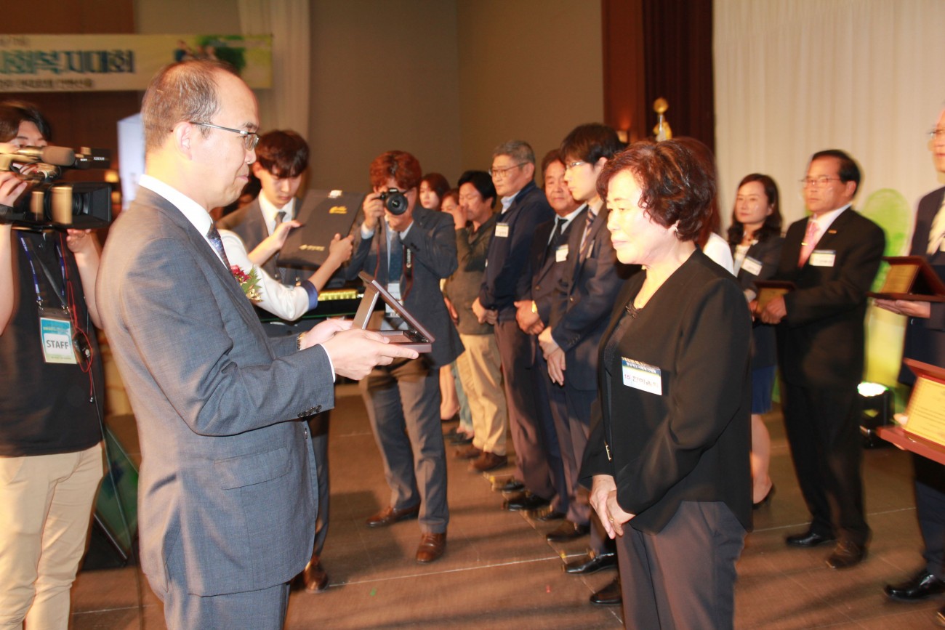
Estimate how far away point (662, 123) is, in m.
5.86
